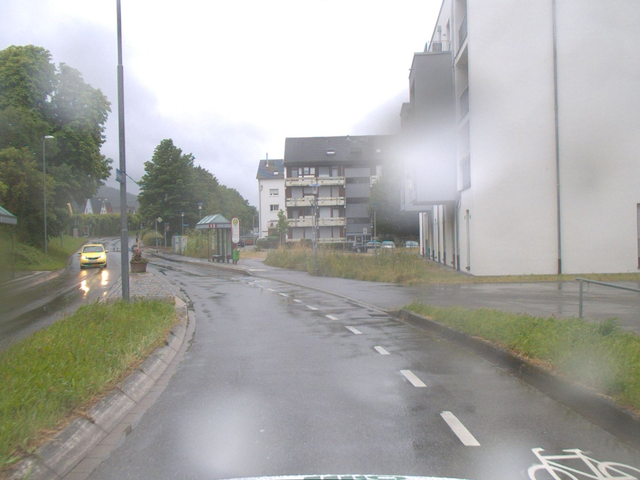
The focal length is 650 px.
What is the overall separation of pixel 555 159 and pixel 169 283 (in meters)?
15.7

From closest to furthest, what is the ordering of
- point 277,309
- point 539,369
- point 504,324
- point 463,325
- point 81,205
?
point 539,369, point 504,324, point 463,325, point 277,309, point 81,205

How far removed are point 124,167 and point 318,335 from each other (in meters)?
4.87

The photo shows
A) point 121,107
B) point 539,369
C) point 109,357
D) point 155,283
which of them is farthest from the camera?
point 155,283

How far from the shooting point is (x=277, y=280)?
27.0 m

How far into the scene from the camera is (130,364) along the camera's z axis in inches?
283

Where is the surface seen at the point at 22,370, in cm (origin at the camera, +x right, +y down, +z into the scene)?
(-274, 114, 597)

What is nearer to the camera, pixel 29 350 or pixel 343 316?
pixel 29 350

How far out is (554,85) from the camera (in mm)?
25109

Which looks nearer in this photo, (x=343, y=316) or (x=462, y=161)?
(x=343, y=316)

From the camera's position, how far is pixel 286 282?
25.5m

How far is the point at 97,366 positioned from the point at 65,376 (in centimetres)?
80

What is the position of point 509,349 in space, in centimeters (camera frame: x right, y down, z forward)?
(241, 133, 823)

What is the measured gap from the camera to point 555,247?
80.4 feet

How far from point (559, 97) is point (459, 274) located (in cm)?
770

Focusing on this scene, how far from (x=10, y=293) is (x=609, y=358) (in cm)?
2073

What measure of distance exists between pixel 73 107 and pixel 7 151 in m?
12.7

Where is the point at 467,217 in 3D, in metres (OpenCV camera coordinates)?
(6.30, -0.93, 27.67)

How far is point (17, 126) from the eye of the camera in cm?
4475

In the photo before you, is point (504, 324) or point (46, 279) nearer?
point (504, 324)

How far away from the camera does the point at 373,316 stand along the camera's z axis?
13480 mm

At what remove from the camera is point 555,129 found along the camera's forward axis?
25104 mm

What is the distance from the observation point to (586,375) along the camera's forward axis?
21.0 feet
